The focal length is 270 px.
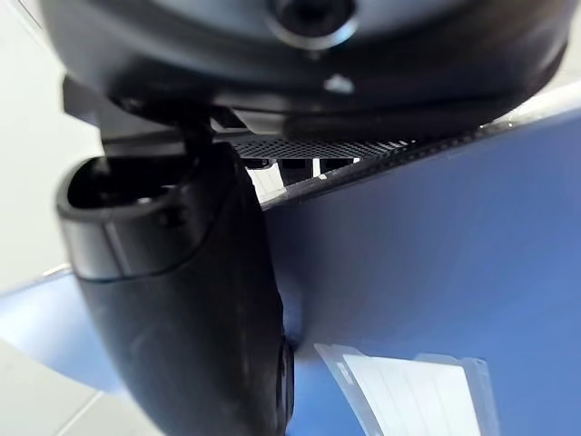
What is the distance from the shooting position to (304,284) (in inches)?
3.64

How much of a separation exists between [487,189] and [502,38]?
37 mm

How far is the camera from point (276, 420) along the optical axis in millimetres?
77

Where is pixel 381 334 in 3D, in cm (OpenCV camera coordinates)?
(3.0, 3.9, 9.7)

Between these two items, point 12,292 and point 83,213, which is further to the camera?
point 12,292

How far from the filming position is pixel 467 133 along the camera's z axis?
0.214 feet

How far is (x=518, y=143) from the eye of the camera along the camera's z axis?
6.3cm

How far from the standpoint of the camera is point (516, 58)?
0.046 m

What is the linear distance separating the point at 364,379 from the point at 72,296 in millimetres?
131

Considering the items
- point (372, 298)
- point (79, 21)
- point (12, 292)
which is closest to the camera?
point (79, 21)

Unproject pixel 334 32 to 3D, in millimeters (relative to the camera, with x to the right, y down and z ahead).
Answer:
(6, -28, 40)

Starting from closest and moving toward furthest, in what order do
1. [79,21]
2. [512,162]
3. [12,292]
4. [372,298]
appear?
[79,21]
[512,162]
[372,298]
[12,292]

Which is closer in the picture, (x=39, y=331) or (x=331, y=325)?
(x=331, y=325)

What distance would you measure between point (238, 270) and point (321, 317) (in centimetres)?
5.1

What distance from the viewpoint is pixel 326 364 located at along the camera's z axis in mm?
109

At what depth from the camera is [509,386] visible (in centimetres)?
9.7

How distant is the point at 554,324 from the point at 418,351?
0.133 ft

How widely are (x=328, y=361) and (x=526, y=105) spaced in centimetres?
10.2

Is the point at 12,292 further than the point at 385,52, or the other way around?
the point at 12,292

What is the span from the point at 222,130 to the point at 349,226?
4.3cm

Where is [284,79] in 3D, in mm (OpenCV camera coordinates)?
(-2, -23, 45)

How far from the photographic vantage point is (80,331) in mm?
137

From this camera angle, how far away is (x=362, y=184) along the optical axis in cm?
7.4
